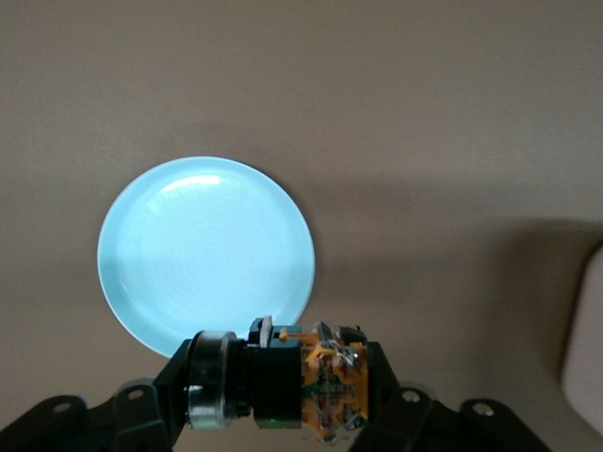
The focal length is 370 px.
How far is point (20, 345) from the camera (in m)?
0.334
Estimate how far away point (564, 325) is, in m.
0.373
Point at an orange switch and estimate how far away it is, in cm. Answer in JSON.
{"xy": [311, 385], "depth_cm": 12.9}
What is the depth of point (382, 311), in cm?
35.6
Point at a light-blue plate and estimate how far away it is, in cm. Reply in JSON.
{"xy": [207, 250], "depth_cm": 32.6}
